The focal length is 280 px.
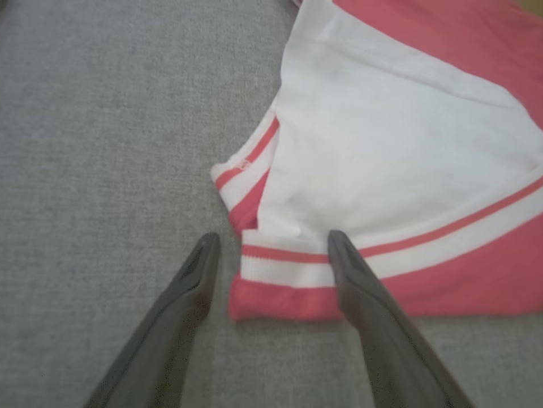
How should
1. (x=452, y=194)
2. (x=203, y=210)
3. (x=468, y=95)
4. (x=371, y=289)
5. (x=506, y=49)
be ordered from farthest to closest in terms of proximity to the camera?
(x=506, y=49) → (x=468, y=95) → (x=452, y=194) → (x=203, y=210) → (x=371, y=289)

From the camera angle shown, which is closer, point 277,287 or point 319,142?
point 277,287

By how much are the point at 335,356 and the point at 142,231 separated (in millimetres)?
79

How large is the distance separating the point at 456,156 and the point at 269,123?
8.9 centimetres

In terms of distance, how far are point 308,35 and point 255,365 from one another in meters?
0.142

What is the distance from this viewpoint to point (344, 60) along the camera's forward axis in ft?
0.449

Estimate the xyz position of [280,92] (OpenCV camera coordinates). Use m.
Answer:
(0.004, -0.050, 0.126)

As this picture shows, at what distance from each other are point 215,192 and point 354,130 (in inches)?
2.71

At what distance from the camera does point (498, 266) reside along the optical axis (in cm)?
11.4

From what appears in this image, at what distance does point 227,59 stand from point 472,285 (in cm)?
14.9

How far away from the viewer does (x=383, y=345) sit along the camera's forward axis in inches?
2.51

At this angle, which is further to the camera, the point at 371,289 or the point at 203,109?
the point at 203,109

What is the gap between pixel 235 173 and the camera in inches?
4.22

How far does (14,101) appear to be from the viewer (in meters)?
0.104

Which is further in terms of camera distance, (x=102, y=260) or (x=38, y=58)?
(x=38, y=58)

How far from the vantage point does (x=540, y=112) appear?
6.87 inches

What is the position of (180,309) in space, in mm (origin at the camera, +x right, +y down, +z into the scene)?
(-24, 27, 70)

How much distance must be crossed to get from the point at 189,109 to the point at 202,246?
0.062 meters

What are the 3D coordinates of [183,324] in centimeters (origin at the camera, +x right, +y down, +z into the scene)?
(-2.2, 3.0, 6.8)

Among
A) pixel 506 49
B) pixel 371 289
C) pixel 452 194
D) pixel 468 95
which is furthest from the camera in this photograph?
pixel 506 49

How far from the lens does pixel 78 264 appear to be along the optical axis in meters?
0.086

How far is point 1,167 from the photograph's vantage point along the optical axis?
0.304 feet

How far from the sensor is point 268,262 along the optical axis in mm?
94
